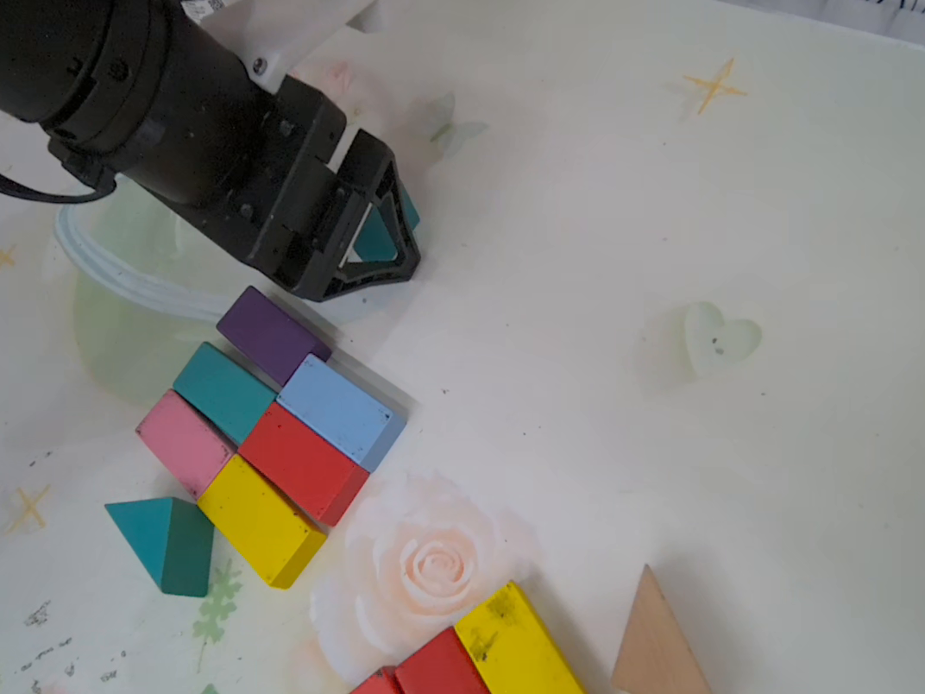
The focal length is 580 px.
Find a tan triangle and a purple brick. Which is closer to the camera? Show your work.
Tan triangle: at (657, 671), depth ≈ 19.7 cm
Purple brick: at (261, 330), depth ≈ 30.0 cm
Compare the depths: 19.7 < 30.0
Answer: tan triangle
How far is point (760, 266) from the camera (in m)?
0.263
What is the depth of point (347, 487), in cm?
26.8
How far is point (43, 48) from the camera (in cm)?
17.0
